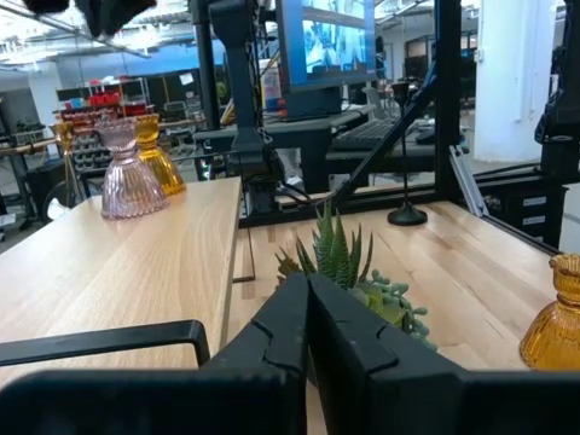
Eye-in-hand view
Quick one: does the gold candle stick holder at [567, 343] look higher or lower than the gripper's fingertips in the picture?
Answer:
The gold candle stick holder at [567, 343] is lower in the picture.
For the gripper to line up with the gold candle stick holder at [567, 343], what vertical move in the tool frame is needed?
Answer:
Just 13 centimetres down.
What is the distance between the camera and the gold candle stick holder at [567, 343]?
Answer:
30 centimetres, roughly.
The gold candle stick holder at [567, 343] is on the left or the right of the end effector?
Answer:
Right!
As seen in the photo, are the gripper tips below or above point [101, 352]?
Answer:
In the photo, the gripper tips are above point [101, 352].
